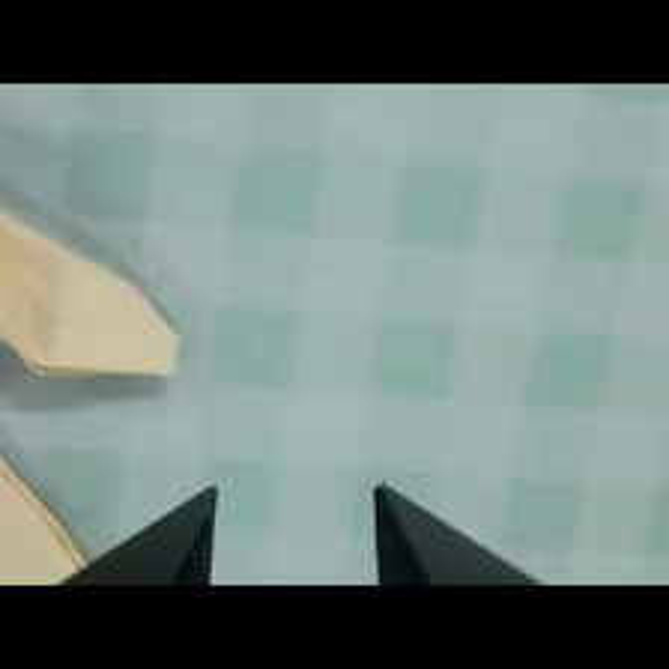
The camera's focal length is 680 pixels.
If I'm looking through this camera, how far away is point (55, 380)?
34.2 cm
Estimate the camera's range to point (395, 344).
34.8 cm
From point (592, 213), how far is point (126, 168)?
23.2 cm
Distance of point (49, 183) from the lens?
32.9 cm
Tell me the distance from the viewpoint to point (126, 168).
32.9 cm
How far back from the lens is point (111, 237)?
33.3 cm
